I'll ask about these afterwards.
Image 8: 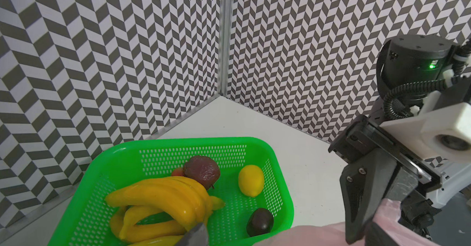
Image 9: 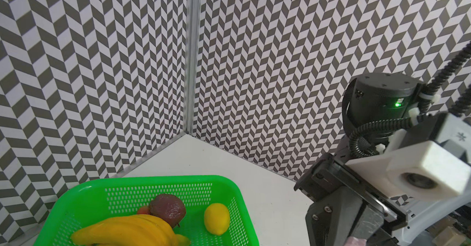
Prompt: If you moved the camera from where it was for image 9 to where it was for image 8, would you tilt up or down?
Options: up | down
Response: down

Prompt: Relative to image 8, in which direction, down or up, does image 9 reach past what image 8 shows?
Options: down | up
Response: up

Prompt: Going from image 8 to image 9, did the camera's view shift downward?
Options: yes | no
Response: no

